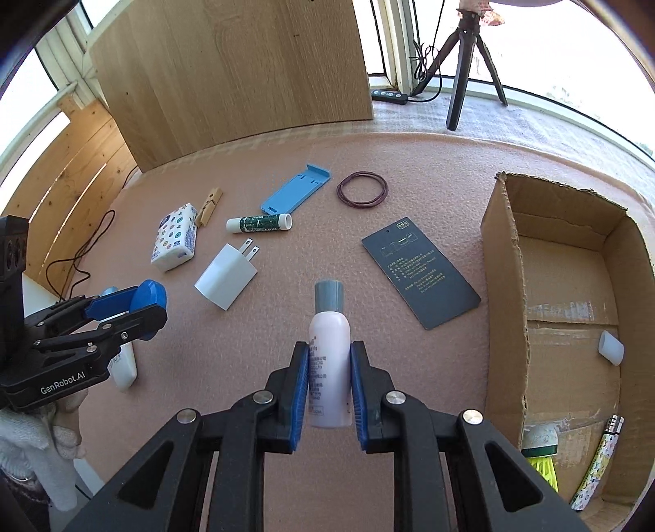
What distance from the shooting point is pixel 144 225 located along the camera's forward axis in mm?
331

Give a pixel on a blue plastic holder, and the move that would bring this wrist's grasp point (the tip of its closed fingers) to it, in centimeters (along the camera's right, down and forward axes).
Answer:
(295, 194), offset (-3.7, -13.1, 12.7)

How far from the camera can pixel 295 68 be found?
261 millimetres

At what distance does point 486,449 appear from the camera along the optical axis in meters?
0.054

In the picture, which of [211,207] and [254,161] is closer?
[211,207]

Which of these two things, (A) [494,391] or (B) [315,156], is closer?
(A) [494,391]

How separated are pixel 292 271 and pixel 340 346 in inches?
4.51

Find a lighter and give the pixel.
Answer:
(594, 467)

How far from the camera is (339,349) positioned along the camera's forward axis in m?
0.115

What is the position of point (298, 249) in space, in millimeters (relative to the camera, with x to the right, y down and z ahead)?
(-27, -32, 227)

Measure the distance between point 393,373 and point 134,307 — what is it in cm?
21.3

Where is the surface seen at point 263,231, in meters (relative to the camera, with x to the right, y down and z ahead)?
(-0.067, -0.054, 0.247)

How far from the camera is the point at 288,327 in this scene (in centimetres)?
19.4

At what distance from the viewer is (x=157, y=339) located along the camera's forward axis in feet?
0.724

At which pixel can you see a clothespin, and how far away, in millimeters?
(209,207), 279 millimeters

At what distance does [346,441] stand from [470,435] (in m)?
0.112

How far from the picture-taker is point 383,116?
31.2 centimetres

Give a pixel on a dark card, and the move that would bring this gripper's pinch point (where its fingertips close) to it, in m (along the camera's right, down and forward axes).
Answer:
(420, 272), offset (0.070, -0.045, 0.060)

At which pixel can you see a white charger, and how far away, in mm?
(227, 278), 196 mm

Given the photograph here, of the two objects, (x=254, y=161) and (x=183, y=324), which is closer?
(x=183, y=324)

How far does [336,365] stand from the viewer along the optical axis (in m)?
0.112

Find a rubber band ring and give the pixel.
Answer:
[362, 189]

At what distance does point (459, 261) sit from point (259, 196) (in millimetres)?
225
